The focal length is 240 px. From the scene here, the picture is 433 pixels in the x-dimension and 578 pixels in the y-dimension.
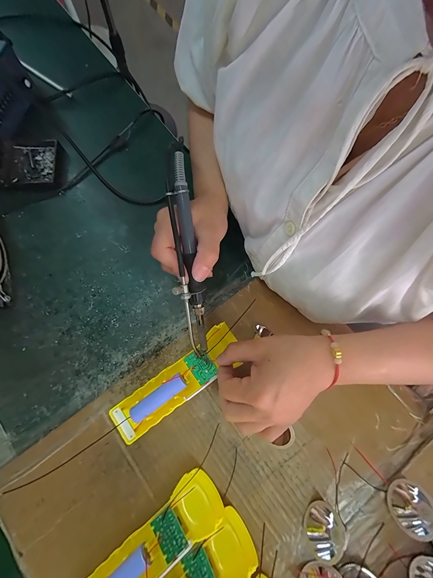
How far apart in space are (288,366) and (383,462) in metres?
0.19

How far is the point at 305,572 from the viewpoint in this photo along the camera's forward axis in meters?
0.23

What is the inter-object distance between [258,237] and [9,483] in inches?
14.29

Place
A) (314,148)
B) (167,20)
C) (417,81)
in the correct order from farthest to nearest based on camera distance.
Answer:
(167,20)
(314,148)
(417,81)

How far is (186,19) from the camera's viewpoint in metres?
0.23

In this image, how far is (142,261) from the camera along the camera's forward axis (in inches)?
12.78

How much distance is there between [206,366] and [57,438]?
17.6 centimetres

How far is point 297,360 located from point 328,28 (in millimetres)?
228

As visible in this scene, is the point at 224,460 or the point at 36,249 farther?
the point at 36,249

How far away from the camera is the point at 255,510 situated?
0.25 meters

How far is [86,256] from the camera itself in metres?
0.32

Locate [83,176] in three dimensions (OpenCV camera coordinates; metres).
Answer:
(-0.191, -0.161, 0.339)

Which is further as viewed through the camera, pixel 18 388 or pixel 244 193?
pixel 18 388

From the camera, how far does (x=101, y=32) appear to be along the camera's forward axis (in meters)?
0.66

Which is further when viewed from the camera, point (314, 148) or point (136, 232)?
point (136, 232)

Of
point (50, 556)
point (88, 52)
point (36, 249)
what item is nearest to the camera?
point (50, 556)

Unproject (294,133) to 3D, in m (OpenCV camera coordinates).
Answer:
(0.059, -0.117, 0.179)

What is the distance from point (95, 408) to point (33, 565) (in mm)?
139

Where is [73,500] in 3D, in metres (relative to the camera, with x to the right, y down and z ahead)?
(-0.146, 0.216, 0.242)

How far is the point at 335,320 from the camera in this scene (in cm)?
26.0

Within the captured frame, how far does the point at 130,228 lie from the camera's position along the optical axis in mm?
332

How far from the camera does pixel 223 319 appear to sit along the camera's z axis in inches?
11.96

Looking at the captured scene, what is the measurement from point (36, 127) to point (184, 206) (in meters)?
0.30
